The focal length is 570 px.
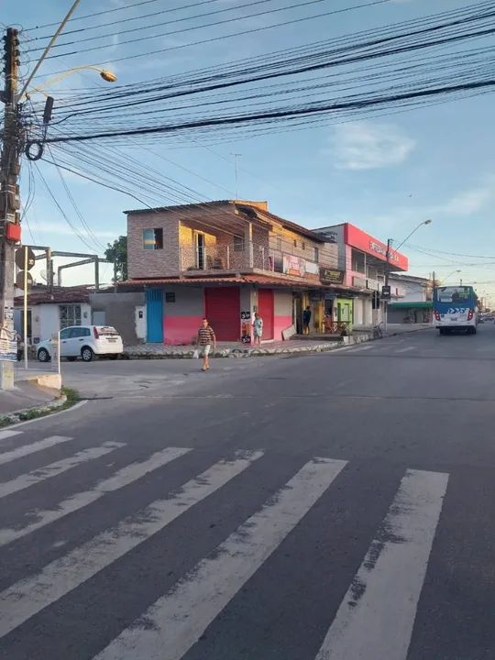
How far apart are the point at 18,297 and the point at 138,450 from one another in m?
31.3

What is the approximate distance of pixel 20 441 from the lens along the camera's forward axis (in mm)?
8016

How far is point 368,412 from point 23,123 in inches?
382

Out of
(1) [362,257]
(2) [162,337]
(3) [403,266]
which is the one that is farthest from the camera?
(3) [403,266]

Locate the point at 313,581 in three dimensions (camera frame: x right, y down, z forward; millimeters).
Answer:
(425, 1609, 3639)

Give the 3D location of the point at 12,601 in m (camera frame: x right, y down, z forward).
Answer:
(-1.42, 1.64, 3.43)

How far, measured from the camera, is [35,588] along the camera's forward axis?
3.61m

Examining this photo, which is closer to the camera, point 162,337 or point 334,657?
point 334,657

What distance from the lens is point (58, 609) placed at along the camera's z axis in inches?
132

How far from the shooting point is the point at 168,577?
3709mm

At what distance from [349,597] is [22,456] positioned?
4982 mm

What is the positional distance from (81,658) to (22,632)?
0.46 metres

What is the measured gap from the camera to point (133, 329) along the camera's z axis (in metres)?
29.2

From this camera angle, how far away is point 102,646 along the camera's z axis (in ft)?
9.71

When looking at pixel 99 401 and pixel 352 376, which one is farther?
pixel 352 376

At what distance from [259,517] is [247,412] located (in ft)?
17.0

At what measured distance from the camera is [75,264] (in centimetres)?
4097

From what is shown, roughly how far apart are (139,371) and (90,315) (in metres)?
14.3

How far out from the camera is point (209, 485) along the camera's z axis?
18.7 feet

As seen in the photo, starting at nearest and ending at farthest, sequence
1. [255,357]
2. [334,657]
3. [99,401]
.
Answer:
[334,657] < [99,401] < [255,357]

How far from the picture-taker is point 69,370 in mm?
18469

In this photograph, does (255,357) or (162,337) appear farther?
(162,337)

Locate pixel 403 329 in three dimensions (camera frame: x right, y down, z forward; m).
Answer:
(14.03, -0.04, 51.09)
